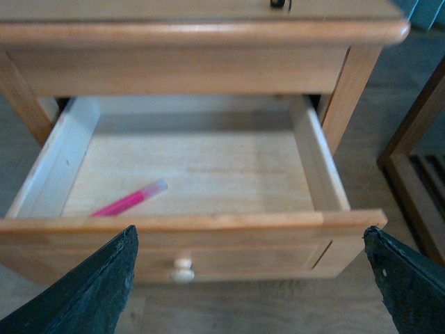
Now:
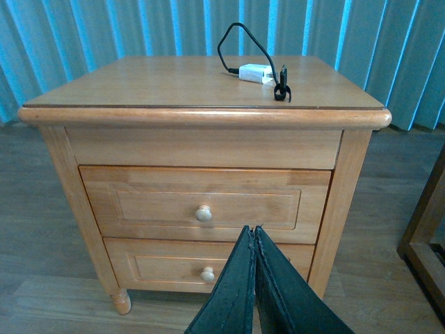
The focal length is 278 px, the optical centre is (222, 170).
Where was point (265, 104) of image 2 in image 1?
[259, 14]
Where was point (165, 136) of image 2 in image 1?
[138, 60]
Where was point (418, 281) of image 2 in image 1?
[393, 190]
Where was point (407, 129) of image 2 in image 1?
hidden
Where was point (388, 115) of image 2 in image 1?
[405, 29]
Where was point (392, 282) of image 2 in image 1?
[369, 192]
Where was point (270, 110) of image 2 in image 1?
[266, 24]
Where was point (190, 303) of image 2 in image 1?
hidden
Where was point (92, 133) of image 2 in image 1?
[45, 58]
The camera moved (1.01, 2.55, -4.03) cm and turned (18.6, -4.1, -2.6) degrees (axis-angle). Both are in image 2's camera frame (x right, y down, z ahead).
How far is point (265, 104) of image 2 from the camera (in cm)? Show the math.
Same point in image 1: (259, 14)
Lens distortion: small
With the camera's turn undone = (259, 14) rotated by (-18.6, 4.1, 2.6) degrees = (279, 118)
Shift in x = 279 − 265 = 14 px
Pixels from centre = 279 − 222 = 57 px
Depth = (focal length × move right − pixels from centre × move ahead) ÷ shift = (278 × 1.01 − 57 × (-4.03)) ÷ 14 = (280.78 − (-229.71)) ÷ 14 = 510.49 ÷ 14 = 36.5 cm
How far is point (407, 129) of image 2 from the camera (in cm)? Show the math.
Same point in image 1: hidden, so can't triangulate
Depth ≈ 149.8 cm
